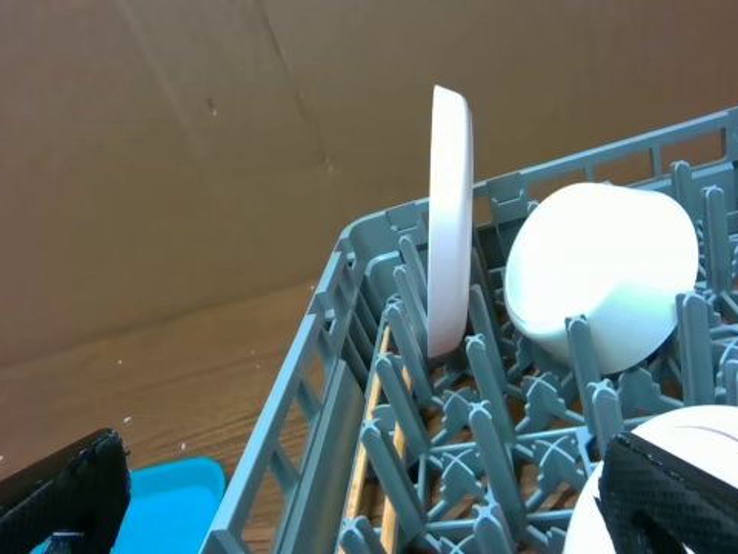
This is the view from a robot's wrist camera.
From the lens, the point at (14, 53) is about 568 millimeters away.
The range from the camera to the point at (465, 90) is 538 millimeters.
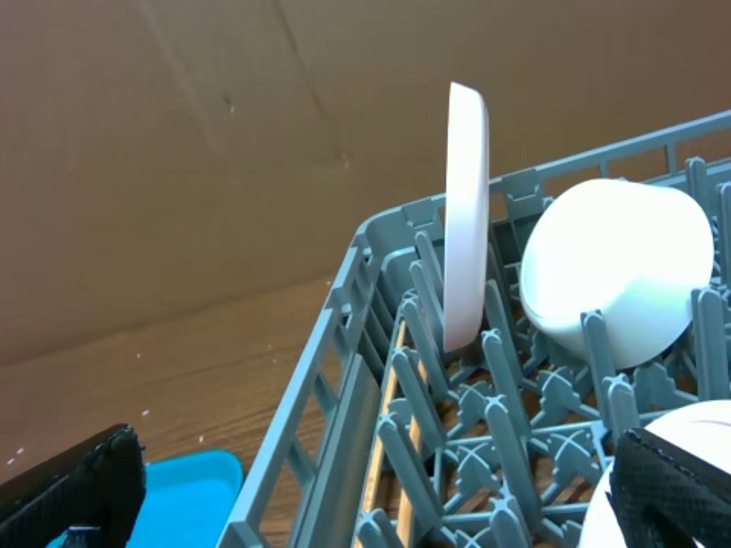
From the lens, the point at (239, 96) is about 574 millimeters away.
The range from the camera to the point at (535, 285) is 307 millimeters.
